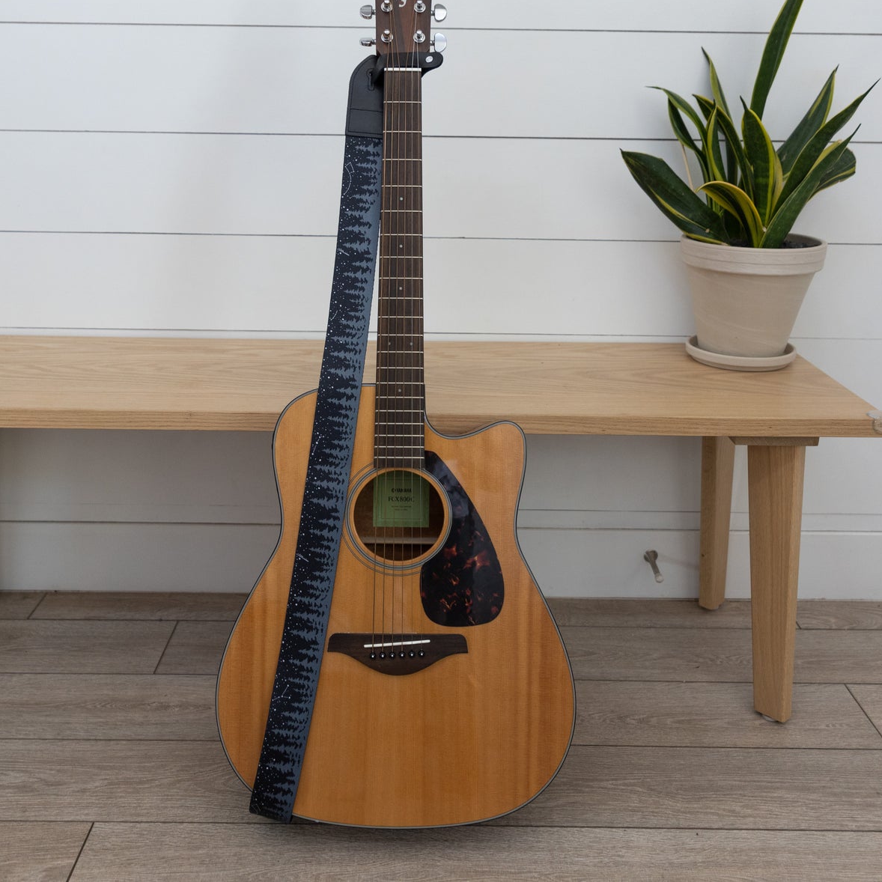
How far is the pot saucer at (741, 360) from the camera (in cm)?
167.2
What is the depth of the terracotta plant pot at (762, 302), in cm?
163.1
